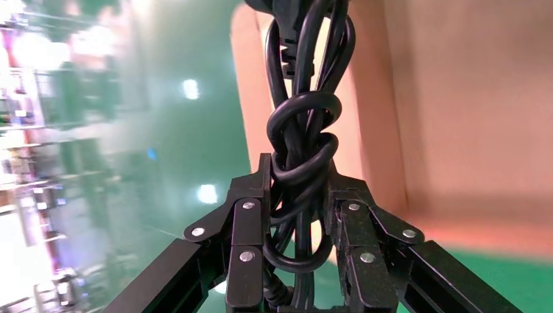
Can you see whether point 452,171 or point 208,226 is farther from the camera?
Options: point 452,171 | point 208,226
point 452,171
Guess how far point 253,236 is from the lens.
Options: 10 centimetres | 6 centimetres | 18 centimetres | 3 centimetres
10 centimetres
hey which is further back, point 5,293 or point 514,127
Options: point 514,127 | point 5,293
point 5,293
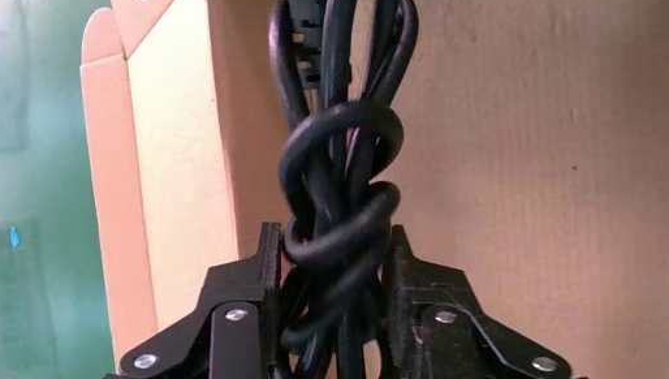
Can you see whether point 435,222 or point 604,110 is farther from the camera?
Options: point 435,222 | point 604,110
point 435,222
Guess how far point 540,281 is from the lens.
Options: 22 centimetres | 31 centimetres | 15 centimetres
22 centimetres
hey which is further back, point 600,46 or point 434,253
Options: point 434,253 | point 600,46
point 434,253
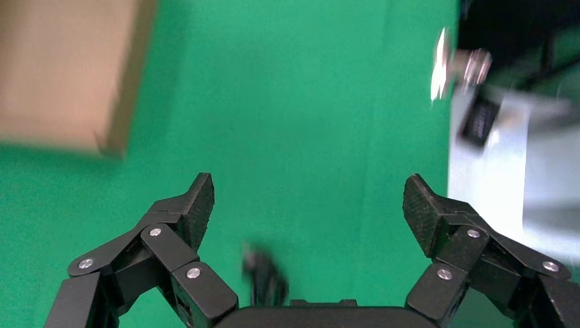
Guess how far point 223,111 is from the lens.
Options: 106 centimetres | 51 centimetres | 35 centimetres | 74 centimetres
35 centimetres
